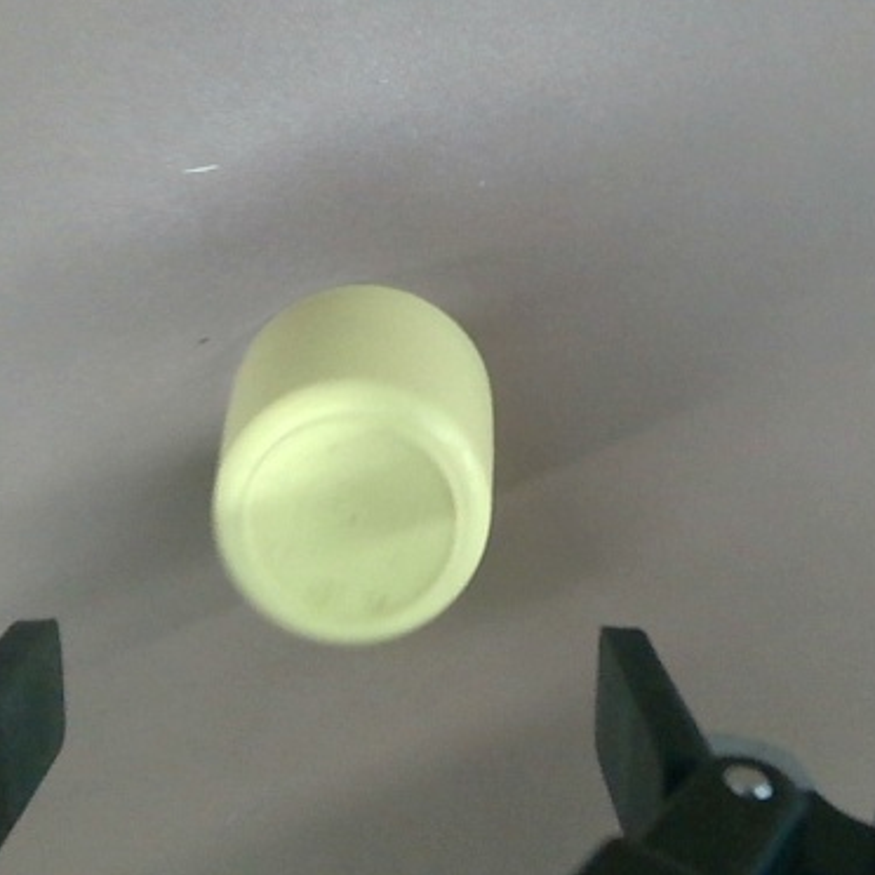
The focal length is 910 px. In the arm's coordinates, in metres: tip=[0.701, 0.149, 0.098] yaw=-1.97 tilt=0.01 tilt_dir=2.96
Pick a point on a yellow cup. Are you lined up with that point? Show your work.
Yellow cup: pixel (353, 483)
Where the gripper would land: (344, 598)
Gap right in the picture ≈ 0.003 m
Gap up in the picture ≈ 0.025 m
Picture right, in the arm's axes = (cos(yaw), sin(yaw)) = (cos(-1.97), sin(-1.97)) = (-0.389, -0.921)
Picture up, in the arm's axes = (-sin(yaw), cos(yaw)) = (0.921, -0.389)
Move = gap right · picture right + gap up · picture up = 0.003 · (-0.389, -0.921) + 0.025 · (0.921, -0.389) = (0.022, -0.012) m
Goal = tip + move = (0.701, 0.149) + (0.022, -0.012) = (0.723, 0.137) m
Distance to move = √(0.022² + (-0.012)²) = 0.025 m
Lined up (within 0.02 m)? 0.025 ≥ 0.02, so no
